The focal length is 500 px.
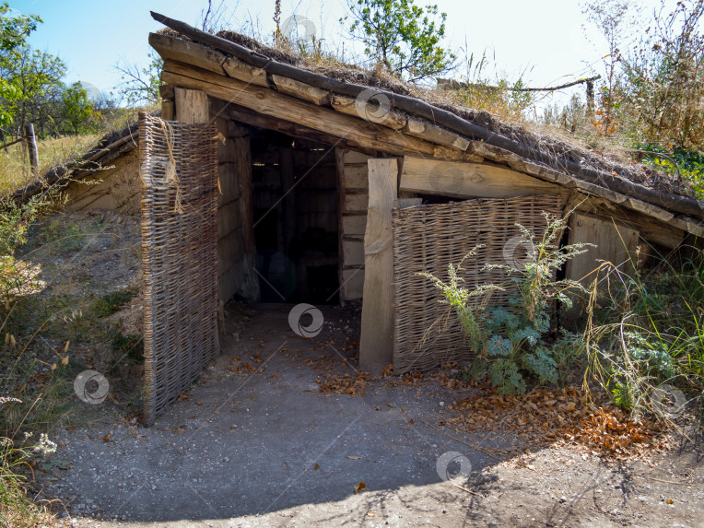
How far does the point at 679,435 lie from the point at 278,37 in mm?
5228

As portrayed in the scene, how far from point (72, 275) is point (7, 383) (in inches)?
81.9

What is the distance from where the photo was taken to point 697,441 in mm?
3527

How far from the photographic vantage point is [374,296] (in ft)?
16.2

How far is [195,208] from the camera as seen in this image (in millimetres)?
4573

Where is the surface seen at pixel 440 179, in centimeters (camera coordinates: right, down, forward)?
(87, -83, 489)

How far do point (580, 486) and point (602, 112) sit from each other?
19.2ft

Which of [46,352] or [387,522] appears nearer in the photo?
[387,522]

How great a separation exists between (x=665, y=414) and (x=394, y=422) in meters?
2.02

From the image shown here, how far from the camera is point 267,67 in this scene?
451 centimetres

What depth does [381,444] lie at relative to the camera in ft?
12.3

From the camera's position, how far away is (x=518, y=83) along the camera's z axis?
6.20m

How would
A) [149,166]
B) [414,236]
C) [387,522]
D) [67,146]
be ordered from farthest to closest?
[67,146] > [414,236] > [149,166] > [387,522]

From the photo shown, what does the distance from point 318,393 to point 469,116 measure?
9.56 feet

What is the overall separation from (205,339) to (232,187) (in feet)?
7.37

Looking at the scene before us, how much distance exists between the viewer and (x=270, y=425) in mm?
4036

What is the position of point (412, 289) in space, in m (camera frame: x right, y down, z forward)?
(0.56, 0.24, 4.67)

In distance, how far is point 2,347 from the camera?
4.23 meters

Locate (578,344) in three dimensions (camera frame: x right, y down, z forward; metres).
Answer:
(1.89, 0.67, 4.17)

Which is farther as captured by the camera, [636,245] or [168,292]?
[636,245]

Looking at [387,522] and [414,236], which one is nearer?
[387,522]

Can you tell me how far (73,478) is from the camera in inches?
123

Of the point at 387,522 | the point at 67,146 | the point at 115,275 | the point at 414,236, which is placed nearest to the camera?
the point at 387,522
